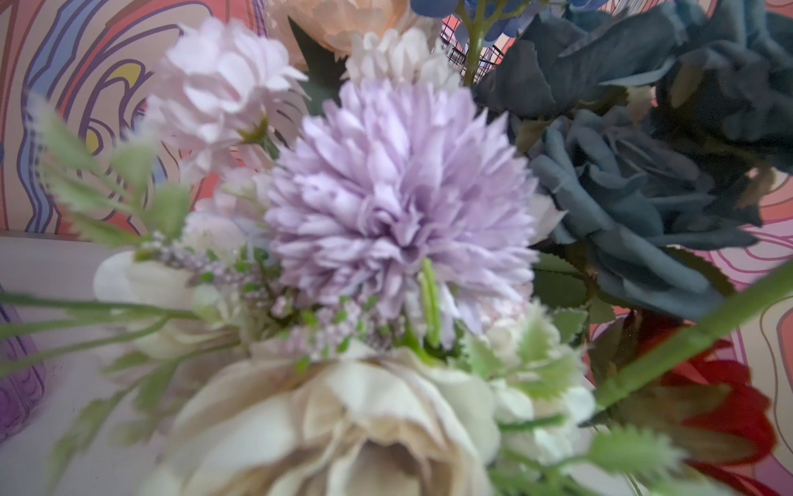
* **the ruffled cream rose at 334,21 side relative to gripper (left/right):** Left
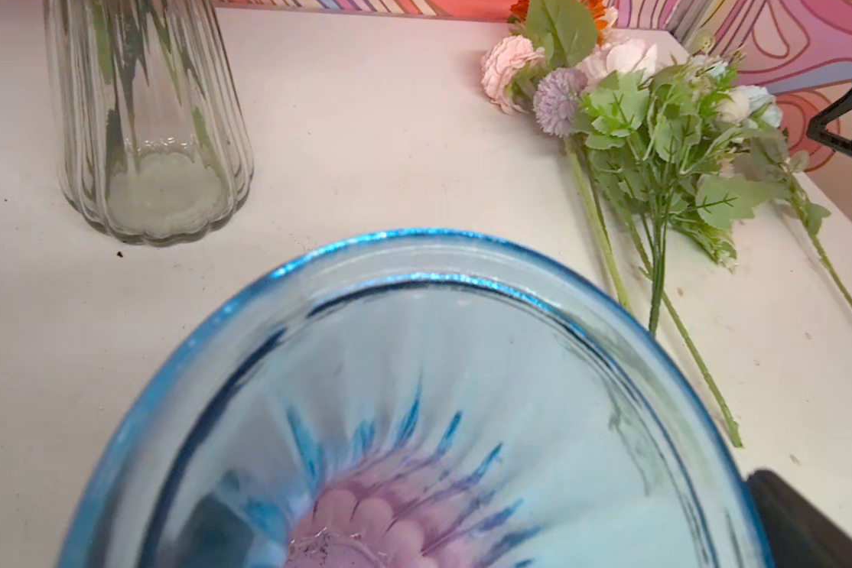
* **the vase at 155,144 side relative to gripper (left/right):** Left
